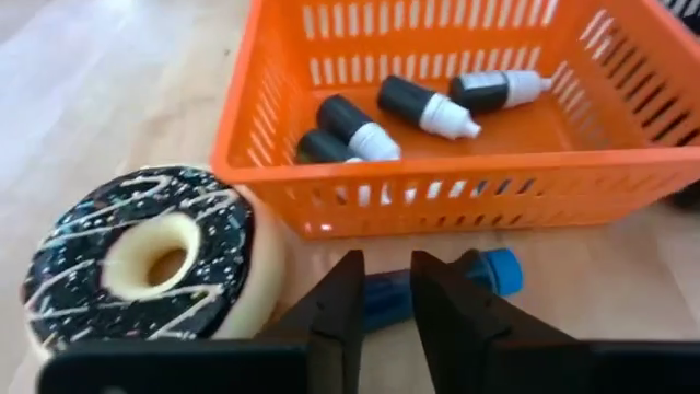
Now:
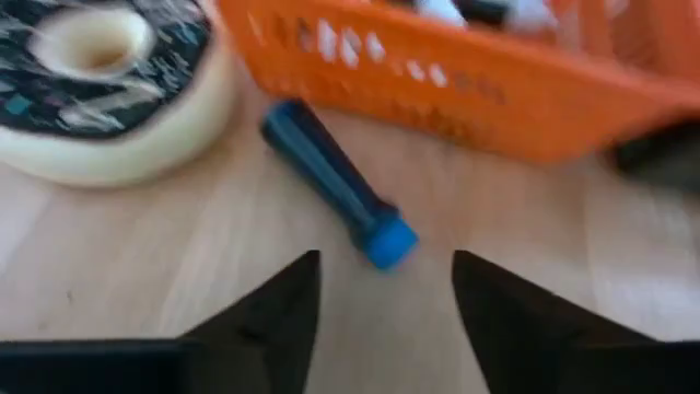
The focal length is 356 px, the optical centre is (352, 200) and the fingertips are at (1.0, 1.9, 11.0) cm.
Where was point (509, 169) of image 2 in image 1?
[566, 238]
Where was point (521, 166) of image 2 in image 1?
[575, 230]
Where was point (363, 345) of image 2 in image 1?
out of view
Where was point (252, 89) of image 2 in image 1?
[299, 246]
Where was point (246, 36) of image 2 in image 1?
[286, 208]
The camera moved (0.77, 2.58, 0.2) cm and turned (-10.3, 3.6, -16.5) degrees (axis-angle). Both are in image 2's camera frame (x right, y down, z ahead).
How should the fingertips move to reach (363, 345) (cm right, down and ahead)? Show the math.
Match in image 1: out of view, so can't triangulate
Estimated depth ≈ 11.1 cm
Right of the camera = (x − centre x) × depth ÷ focal length = (363 − 352) × 11.1 ÷ 356 = 0.3 cm
Down from the camera = (y − centre y) × depth ÷ focal length = (345 − 200) × 11.1 ÷ 356 = 4.5 cm
From the fingertips = (right, down, depth) − fingertips = (0.3, 4.5, 11.1) − (1.0, 1.9, 11.0) = (-0.7, 2.6, 0.1) cm
If I closed now, would that point be between the fingertips? no
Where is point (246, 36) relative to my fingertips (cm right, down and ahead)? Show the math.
Match in image 1: (286, 208)
Lens distortion: small
With the camera's turn undone = (286, 208) rotated by (10.3, -3.6, 16.5) degrees = (271, 121)
Disparity in y = 121 − 36 = 85 px
Pixels from centre = 121 − 200 = -79 px
Depth = (focal length × move down − pixels from centre × move ahead) ÷ disparity = (356 × 2.58 − (-79) × 0.2) ÷ 85 = (918.48 − (-15.8)) ÷ 85 = 934.28 ÷ 85 = 11.0 cm
Right of the camera = (x − centre x) × depth ÷ focal length = (246 − 352) × 11.0 ÷ 356 = -3.3 cm
Down from the camera = (y − centre y) × depth ÷ focal length = (36 − 200) × 11.0 ÷ 356 = -5.1 cm
From the fingertips = (right, down, depth) − fingertips = (-3.3, -5.1, 11.0) − (1.0, 1.9, 11.0) = (-4.3, -7.0, 0.0) cm
If I closed now, would that point be between the fingertips? no
